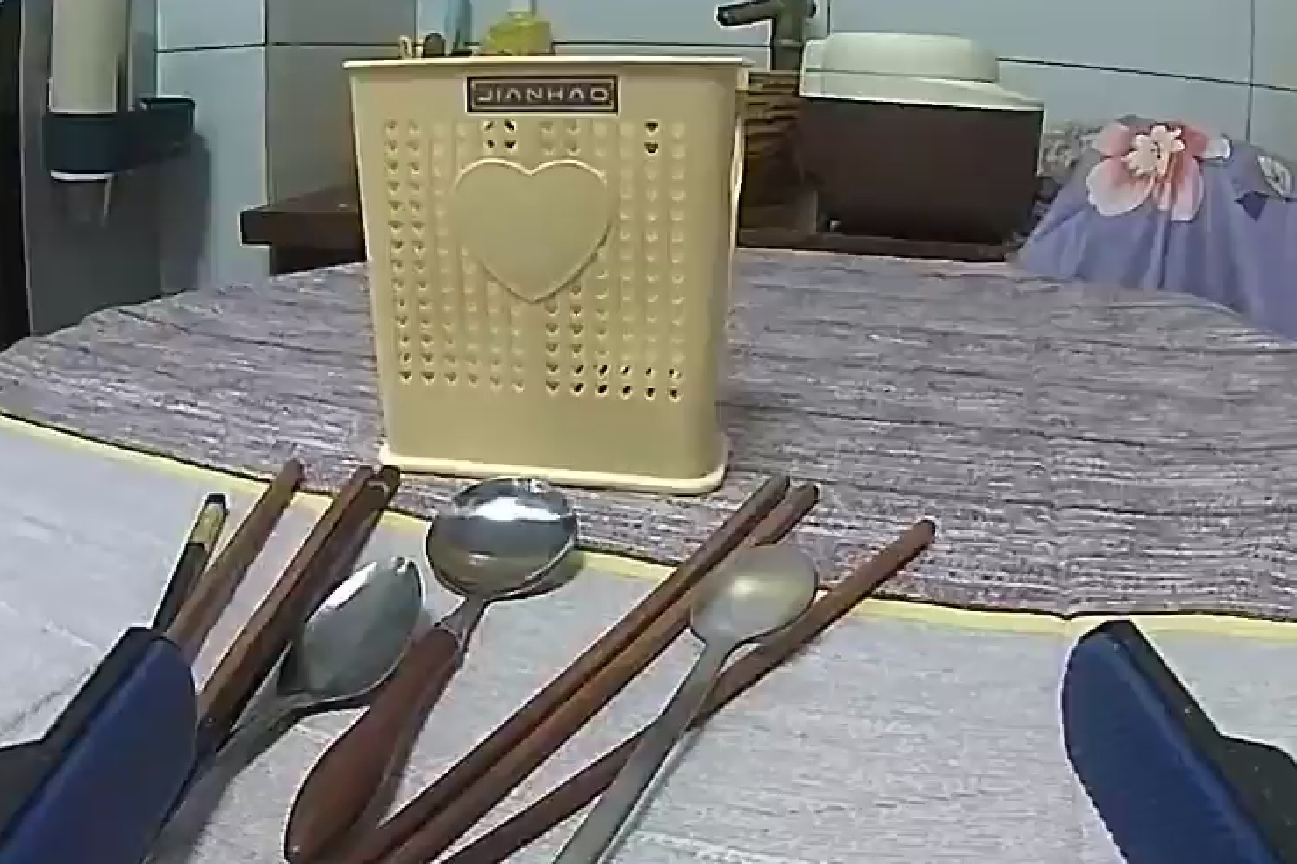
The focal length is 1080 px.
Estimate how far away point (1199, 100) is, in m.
1.286
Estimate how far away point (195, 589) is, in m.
0.300
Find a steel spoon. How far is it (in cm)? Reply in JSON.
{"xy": [755, 590], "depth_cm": 28.5}
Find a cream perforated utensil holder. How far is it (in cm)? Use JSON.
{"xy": [550, 211], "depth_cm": 36.8}
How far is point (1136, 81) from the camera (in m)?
1.303
